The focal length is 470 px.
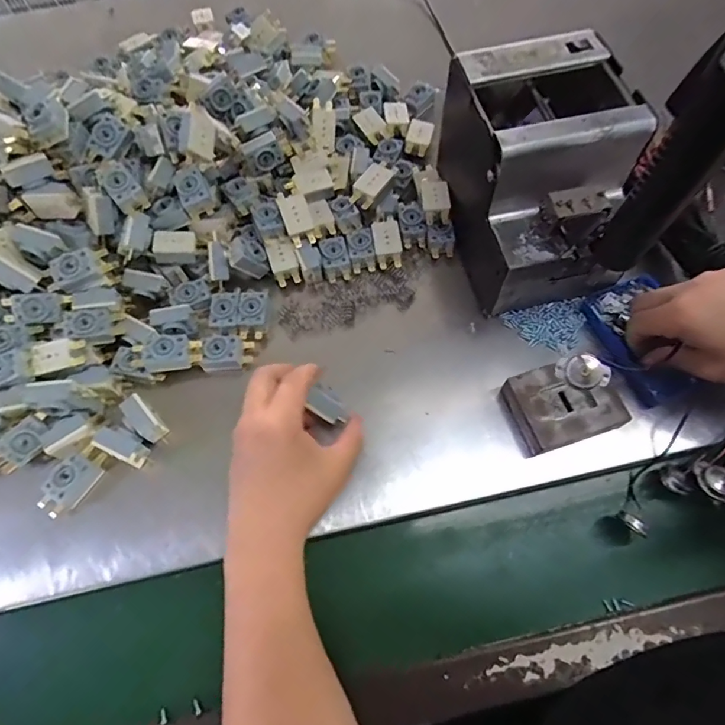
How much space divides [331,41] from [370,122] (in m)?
0.177

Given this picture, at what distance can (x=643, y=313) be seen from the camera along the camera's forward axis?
1.268 ft

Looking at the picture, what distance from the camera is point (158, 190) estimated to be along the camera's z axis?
0.451 metres

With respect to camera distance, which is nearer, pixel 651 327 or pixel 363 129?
pixel 651 327

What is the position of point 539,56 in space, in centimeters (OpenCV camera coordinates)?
(14.9, -25.8, 39.3)

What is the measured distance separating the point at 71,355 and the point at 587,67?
49.9 centimetres

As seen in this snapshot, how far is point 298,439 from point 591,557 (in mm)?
259

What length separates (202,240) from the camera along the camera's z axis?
1.550 ft

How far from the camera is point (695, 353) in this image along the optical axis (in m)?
0.359

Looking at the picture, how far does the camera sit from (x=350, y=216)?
1.583 ft

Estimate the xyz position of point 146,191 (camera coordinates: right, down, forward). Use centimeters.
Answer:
(-20.9, -16.6, 45.2)

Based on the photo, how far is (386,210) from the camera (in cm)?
48.0

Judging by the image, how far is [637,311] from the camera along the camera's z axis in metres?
0.397

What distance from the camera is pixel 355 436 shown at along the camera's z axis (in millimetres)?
375

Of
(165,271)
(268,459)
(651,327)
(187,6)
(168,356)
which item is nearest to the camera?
(268,459)

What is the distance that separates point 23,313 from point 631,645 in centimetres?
56.7

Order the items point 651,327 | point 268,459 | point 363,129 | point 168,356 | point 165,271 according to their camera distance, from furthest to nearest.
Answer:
point 363,129 → point 165,271 → point 168,356 → point 651,327 → point 268,459

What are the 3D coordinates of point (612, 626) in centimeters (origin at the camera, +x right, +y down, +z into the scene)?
(19.0, 20.1, 35.5)

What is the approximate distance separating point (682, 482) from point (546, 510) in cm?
10.9

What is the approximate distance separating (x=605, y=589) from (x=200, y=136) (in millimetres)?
528

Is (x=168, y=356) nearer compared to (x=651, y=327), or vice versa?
(x=651, y=327)

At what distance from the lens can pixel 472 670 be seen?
347 millimetres

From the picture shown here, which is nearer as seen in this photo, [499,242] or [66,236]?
[499,242]
